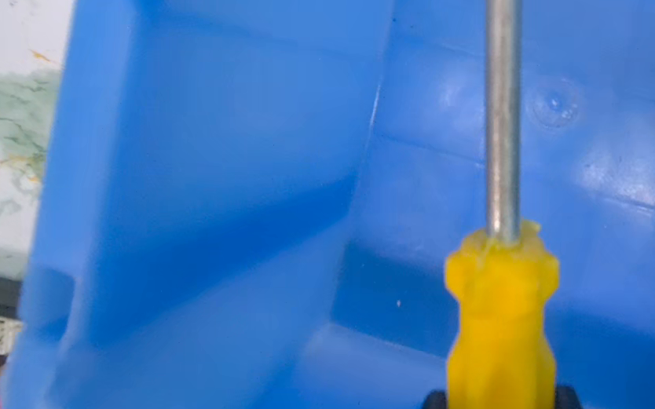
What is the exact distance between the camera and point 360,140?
7.58 inches

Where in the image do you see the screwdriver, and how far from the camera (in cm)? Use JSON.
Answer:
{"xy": [502, 304], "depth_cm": 7.7}

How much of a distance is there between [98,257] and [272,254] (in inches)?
2.34

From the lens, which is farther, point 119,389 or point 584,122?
point 584,122

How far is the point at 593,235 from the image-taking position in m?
0.170

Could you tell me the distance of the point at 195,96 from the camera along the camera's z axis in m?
0.111

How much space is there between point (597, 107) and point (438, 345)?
3.93 inches

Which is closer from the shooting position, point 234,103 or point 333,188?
point 234,103

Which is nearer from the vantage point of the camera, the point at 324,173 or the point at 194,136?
the point at 194,136

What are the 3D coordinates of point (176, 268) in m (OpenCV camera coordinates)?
(-0.029, 0.011, 0.122)

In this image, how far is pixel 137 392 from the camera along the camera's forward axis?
12.3 centimetres

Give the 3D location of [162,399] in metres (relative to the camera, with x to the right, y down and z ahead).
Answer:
(-0.033, 0.038, 0.130)

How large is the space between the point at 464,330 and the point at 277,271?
0.291 feet

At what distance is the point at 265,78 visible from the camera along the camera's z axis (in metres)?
0.129

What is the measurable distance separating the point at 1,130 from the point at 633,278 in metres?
0.253

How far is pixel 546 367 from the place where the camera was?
3.15 inches

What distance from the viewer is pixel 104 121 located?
97 mm

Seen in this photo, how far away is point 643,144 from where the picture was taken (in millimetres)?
159
